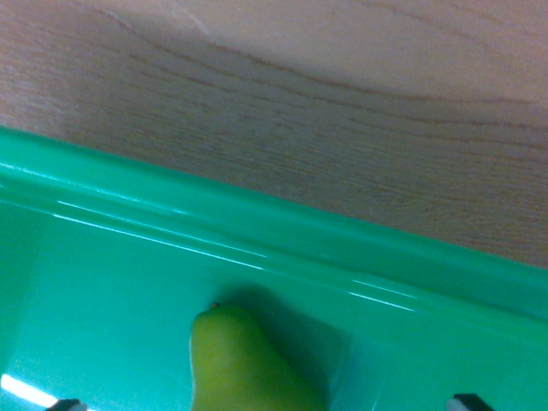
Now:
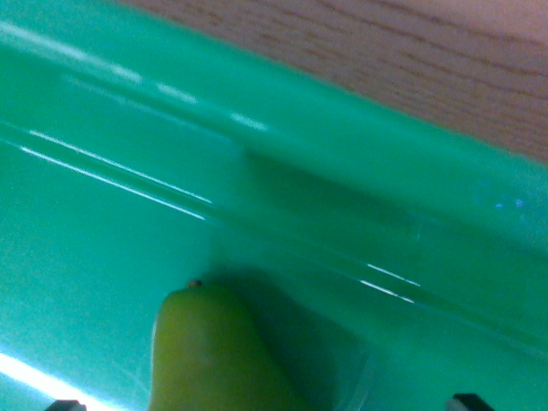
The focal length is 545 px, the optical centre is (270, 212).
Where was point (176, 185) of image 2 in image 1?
[192, 234]
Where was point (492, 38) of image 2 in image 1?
[411, 99]
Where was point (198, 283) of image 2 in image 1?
[217, 305]
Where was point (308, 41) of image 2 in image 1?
[276, 117]
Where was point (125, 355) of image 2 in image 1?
[169, 363]
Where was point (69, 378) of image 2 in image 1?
[130, 384]
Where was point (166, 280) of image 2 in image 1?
[193, 304]
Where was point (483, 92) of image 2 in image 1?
[409, 140]
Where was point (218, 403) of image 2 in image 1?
[242, 388]
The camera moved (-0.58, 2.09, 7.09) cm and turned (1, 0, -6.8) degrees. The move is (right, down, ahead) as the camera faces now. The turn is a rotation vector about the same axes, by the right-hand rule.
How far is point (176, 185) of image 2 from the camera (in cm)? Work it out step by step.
Same point in image 1: (192, 234)
Lens distortion: small
With the camera's turn undone = (192, 234) rotated by (-1, 0, 6.8) degrees = (189, 234)
Disparity in y = 234 - 185 = 49 px
Pixels from centre = 234 - 212 = 22 px
Depth = (focal length · move down - pixels from centre · move ahead) / disparity = (545 · 2.09 - 22 · 7.09) / 49 = (1139.05 - 155.98) / 49 = 983.07 / 49 = 20.1 cm
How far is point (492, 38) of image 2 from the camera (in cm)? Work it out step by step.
Same point in image 1: (411, 99)
Lens distortion: small
With the camera's turn undone = (411, 99) rotated by (-1, 0, 6.8) degrees = (422, 126)
Disparity in y = 126 - 38 = 88 px
Pixels from centre = 126 - 212 = -86 px
Depth = (focal length · move down - pixels from centre · move ahead) / disparity = (545 · 2.09 - (-86) · 7.09) / 88 = (1139.05 - (-609.74)) / 88 = 1748.79 / 88 = 19.9 cm
